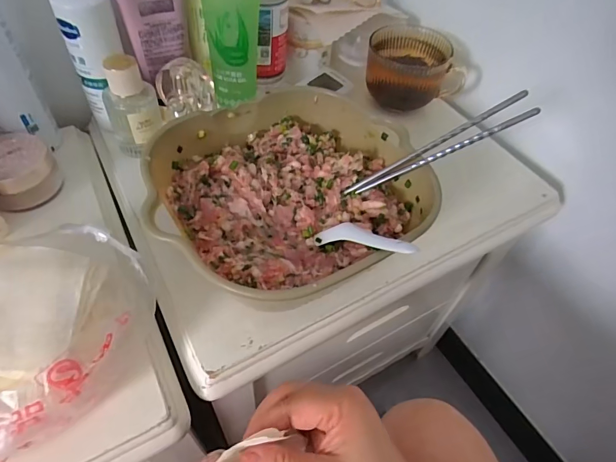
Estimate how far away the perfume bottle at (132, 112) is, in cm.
42.6
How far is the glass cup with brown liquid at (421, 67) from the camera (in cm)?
52.4
